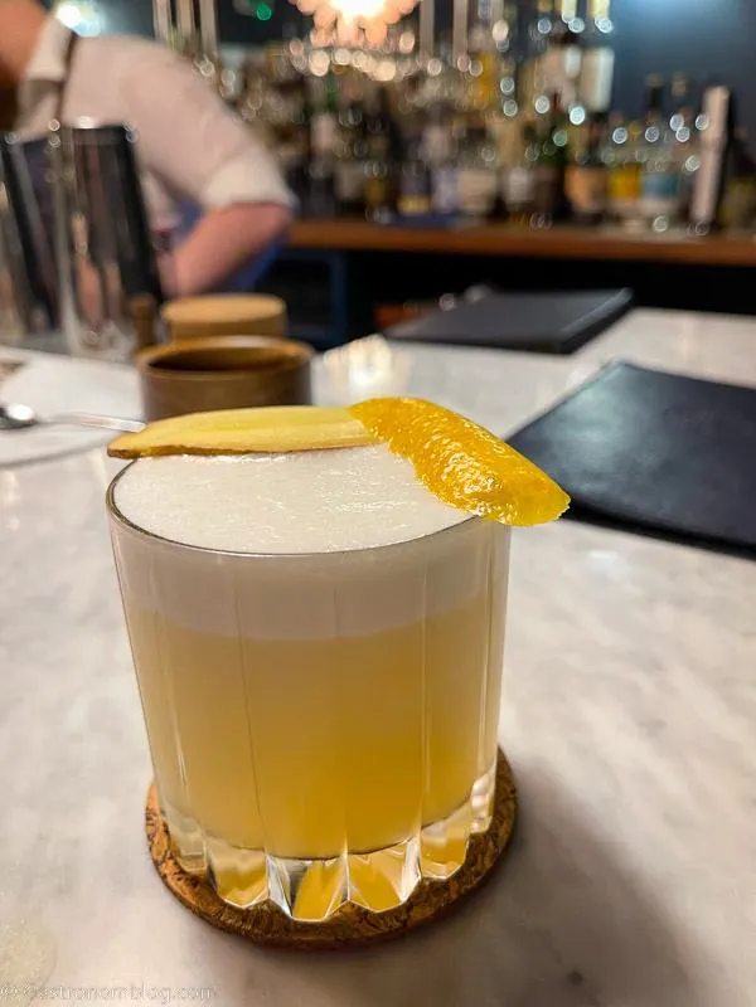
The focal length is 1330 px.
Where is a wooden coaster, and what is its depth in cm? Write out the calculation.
Pixel: (348, 915)
Opposite edges: (179, 900), (494, 865)
Span in the image = √((494 − 179)² + (900 − 865)²) = 317 px
Real span ≈ 8.4 cm
Depth = focal length × real span / span in the image = 1330 × 8.4 / 317 = 35.2 cm
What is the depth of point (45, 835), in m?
0.376
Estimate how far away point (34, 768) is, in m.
0.397
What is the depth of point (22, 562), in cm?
50.5
